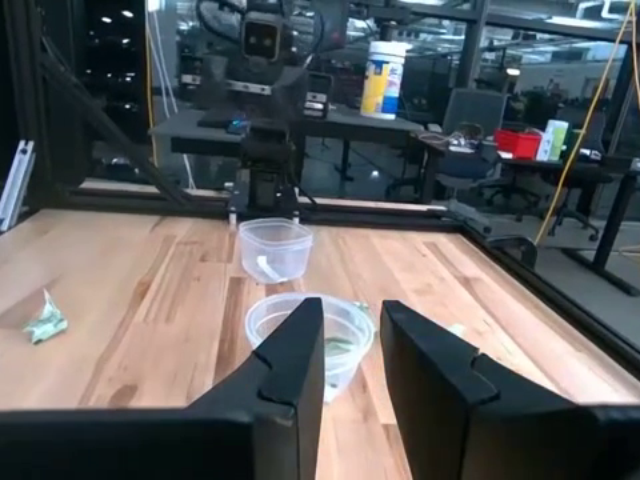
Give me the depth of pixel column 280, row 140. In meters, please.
0.695 m.
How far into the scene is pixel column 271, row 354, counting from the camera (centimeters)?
7.6 cm.
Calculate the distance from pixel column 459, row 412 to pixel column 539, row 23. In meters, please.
4.489 m.
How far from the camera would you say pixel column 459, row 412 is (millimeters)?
63 mm.
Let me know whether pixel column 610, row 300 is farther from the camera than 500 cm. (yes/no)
No.
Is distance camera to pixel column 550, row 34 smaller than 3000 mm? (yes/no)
No.
